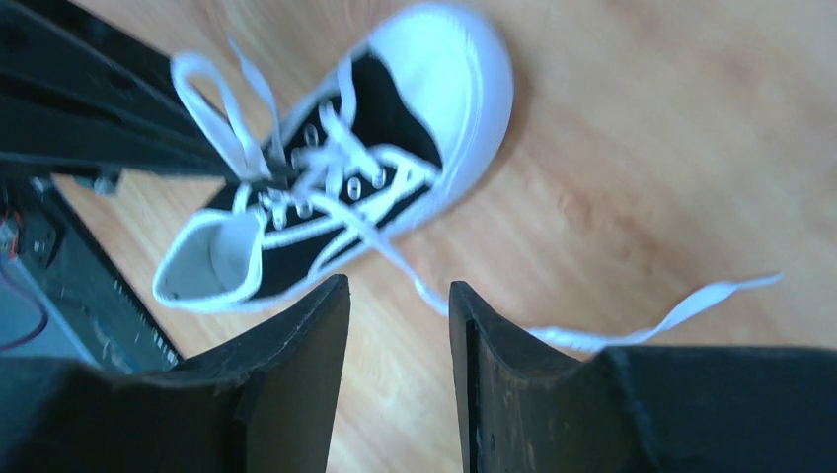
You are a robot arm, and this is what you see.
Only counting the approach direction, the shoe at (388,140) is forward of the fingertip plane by 98 mm.
